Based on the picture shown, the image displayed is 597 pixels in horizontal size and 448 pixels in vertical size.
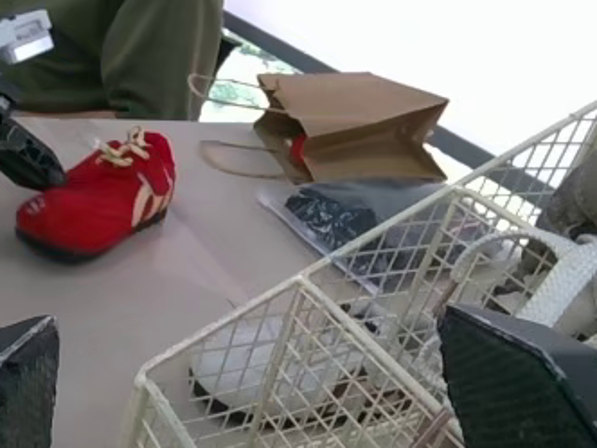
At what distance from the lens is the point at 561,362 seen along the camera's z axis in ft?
0.258

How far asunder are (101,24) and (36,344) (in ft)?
2.944

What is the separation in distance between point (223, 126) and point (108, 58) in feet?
0.677

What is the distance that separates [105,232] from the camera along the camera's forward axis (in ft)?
1.606

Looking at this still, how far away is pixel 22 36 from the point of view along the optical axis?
46.7cm

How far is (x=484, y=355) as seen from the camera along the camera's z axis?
93mm

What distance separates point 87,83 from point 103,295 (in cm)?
56.1

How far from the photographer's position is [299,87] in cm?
79.7

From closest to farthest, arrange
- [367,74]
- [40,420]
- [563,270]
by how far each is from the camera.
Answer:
[40,420]
[563,270]
[367,74]

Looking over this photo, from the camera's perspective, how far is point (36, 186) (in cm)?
49.3

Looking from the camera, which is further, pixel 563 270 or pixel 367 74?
pixel 367 74

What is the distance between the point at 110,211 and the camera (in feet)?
1.629

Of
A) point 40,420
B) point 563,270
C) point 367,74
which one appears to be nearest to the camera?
point 40,420

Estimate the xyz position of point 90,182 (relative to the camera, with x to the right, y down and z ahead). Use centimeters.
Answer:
(-15.4, -3.1, 50.8)

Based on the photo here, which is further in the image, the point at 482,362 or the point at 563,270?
the point at 563,270

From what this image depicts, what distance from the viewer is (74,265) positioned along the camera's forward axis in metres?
0.477

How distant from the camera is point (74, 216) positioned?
47.8cm

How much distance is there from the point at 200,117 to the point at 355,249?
669 mm

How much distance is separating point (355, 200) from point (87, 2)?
1.621 feet

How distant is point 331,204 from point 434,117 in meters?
0.169

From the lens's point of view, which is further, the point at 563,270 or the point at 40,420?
the point at 563,270

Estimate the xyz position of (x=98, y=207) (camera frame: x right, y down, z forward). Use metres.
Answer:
(-0.145, -0.012, 0.493)

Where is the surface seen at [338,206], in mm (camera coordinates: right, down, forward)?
(32, -15, 628)
